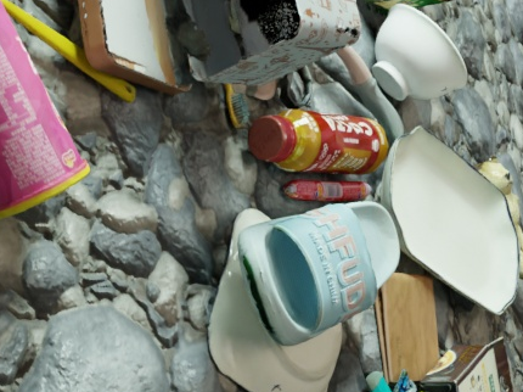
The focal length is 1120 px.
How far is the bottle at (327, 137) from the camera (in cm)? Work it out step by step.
Edges: (248, 138), (389, 143)
Real size ~ 13.2 cm
Size in pixels = sqrt((389 - 248)**2 + (143 - 138)**2) = 141 px
Distance from the camera = focal length * real size / size in pixels = 1120 * 13.2 / 141 = 104.9 cm
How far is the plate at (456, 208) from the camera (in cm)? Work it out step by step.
Edges: (384, 164), (519, 275)
Real size ~ 19.6 cm
Size in pixels = sqrt((519 - 384)**2 + (275 - 164)**2) = 175 px
Distance from the camera = focal length * real size / size in pixels = 1120 * 19.6 / 175 = 125.4 cm
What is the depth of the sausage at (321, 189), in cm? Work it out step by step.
Edges: (282, 189), (370, 192)
Real size ~ 8.5 cm
Size in pixels = sqrt((370 - 282)**2 + (192 - 189)**2) = 88 px
Distance from the camera = focal length * real size / size in pixels = 1120 * 8.5 / 88 = 108.2 cm
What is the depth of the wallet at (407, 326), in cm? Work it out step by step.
Edges: (404, 272), (412, 379)
Real size ~ 11.0 cm
Size in pixels = sqrt((412 - 404)**2 + (379 - 272)**2) = 107 px
Distance from the camera = focal length * real size / size in pixels = 1120 * 11.0 / 107 = 115.1 cm
